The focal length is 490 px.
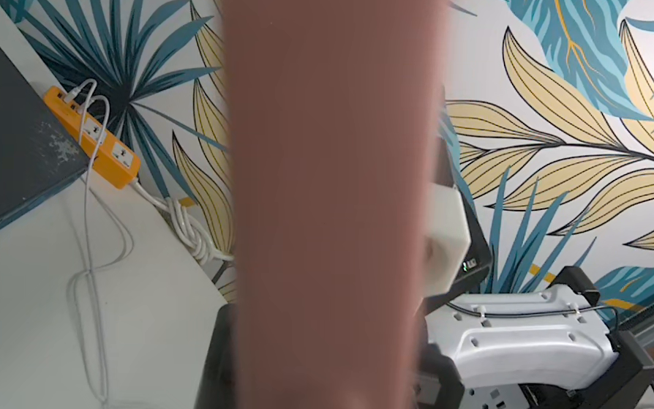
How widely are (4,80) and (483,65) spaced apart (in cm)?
62.2

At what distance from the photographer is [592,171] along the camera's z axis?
0.735m

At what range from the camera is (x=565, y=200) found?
29.65 inches

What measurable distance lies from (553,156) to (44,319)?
2.220 ft

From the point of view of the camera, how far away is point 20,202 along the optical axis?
0.483 m

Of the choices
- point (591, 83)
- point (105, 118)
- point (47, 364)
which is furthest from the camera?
point (105, 118)

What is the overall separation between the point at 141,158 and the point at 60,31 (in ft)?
0.745

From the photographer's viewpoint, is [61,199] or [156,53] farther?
[156,53]

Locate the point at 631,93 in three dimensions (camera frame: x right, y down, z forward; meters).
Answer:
(0.424, -0.150, 0.691)

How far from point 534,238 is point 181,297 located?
1.731 ft

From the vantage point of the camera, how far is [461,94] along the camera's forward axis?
2.334ft

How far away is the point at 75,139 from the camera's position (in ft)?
2.051

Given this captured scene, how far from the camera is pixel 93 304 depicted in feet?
1.832

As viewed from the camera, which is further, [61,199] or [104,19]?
[104,19]

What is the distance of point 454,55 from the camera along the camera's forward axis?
0.694m

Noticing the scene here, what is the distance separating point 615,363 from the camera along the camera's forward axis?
0.418m

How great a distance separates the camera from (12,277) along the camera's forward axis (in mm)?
488

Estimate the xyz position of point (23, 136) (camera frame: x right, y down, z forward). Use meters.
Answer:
(-0.339, -0.073, 0.527)

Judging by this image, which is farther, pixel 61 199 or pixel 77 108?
pixel 77 108

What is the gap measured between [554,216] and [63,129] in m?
0.698

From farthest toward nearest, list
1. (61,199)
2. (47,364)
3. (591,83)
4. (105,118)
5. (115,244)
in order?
(105,118)
(591,83)
(115,244)
(61,199)
(47,364)

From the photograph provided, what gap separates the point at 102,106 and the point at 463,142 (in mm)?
564

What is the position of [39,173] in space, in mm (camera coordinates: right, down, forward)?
(-313, -33, 522)
